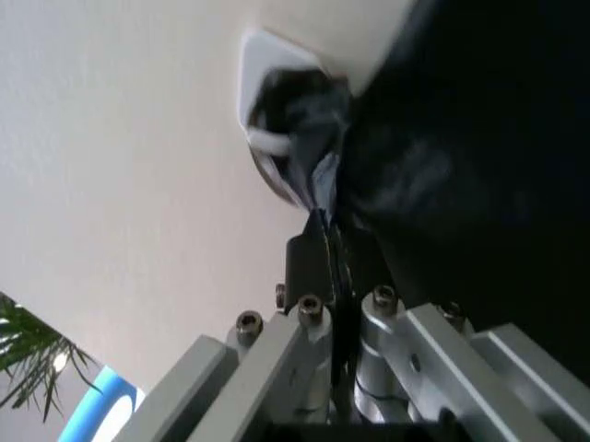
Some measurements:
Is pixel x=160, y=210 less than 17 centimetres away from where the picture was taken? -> no
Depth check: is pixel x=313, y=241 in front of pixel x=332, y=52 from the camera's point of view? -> yes
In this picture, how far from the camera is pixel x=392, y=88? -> 15.2 centimetres
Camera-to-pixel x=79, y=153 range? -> 29.9 centimetres
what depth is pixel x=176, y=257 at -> 31.2 centimetres
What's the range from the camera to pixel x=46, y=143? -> 31.7 centimetres
